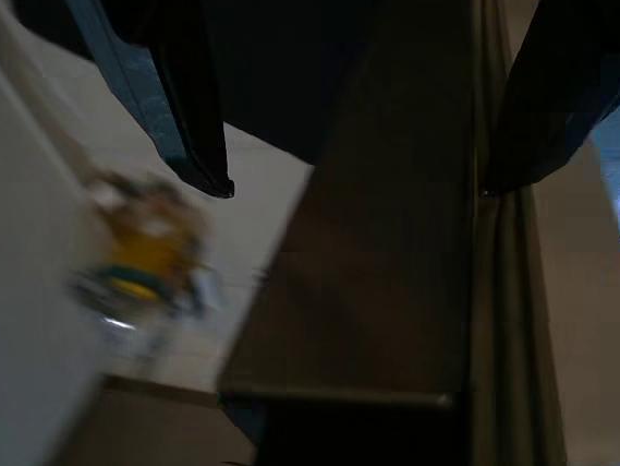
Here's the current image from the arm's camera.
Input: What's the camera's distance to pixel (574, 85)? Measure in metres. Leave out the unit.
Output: 0.070
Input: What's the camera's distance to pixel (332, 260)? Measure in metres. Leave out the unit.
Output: 0.085
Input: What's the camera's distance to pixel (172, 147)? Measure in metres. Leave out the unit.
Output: 0.086
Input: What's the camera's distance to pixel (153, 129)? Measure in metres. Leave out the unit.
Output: 0.083
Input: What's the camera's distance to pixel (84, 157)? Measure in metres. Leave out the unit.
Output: 0.994
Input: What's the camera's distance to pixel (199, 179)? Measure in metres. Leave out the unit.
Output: 0.105
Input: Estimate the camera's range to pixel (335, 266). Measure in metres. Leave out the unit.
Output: 0.084
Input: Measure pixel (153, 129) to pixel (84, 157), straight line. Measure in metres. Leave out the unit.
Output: 1.045
